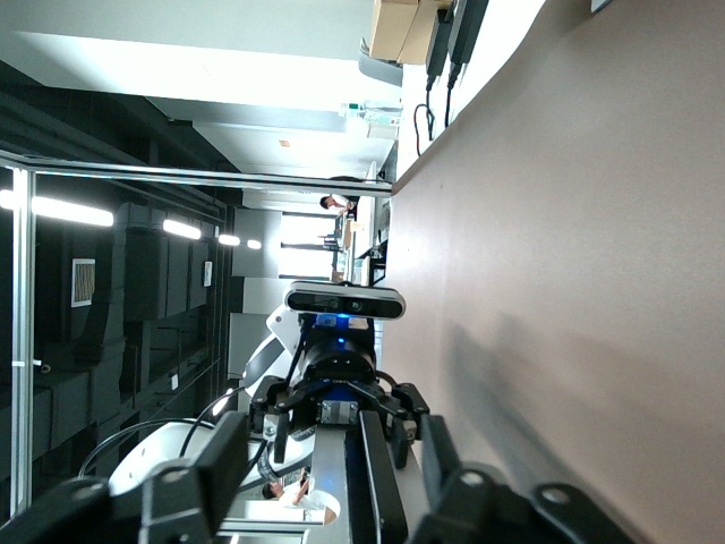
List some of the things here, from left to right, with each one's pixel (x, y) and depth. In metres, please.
1. cardboard box: [416, 44], 1.032 m
2. black power adapter: [437, 48], 0.883 m
3. black power adapter: [467, 23], 0.682 m

